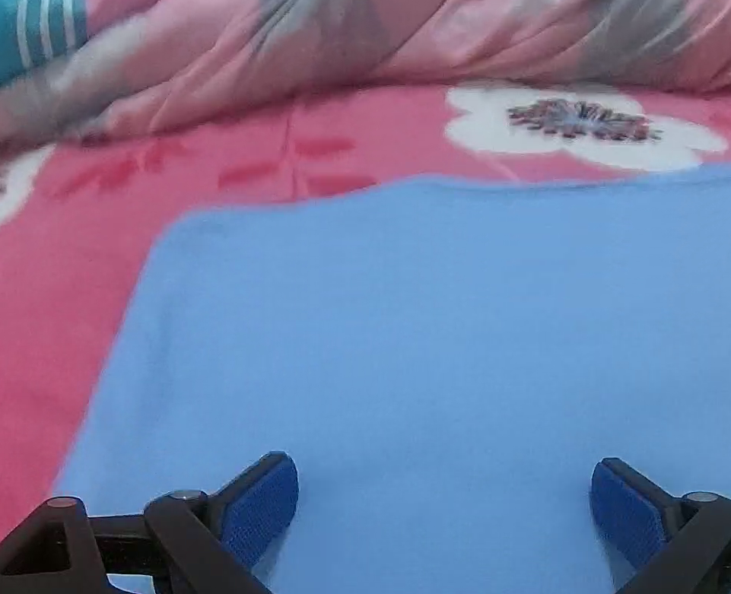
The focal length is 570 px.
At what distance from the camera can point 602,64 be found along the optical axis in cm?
51.6

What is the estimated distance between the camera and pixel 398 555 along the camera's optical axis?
0.140 metres

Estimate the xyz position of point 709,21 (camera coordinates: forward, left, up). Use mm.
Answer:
(503, -372, 322)

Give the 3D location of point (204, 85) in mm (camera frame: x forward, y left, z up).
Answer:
(494, 154, 197)

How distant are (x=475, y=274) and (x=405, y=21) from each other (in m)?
0.385

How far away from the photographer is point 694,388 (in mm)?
175

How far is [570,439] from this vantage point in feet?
0.545

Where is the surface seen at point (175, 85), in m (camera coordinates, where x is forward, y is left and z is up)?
(0.495, 0.184, 0.200)

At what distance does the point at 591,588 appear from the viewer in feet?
0.405

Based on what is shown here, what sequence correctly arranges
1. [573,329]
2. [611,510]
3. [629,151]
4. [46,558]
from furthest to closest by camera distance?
[629,151], [573,329], [611,510], [46,558]

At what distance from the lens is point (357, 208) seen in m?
0.306

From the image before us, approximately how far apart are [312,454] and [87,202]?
31.8cm

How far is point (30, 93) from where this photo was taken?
0.495m

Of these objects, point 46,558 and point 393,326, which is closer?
point 46,558

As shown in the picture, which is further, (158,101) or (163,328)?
(158,101)

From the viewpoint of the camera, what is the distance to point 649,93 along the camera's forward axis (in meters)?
0.540

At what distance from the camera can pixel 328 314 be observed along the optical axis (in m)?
0.230

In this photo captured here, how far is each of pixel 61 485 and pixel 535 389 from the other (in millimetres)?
161

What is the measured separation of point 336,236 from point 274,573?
0.178 meters

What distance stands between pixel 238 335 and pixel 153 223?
0.156 meters

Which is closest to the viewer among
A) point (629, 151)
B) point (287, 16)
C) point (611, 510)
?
point (611, 510)

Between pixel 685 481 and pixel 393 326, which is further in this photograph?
pixel 393 326

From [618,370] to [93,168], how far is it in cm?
45.2
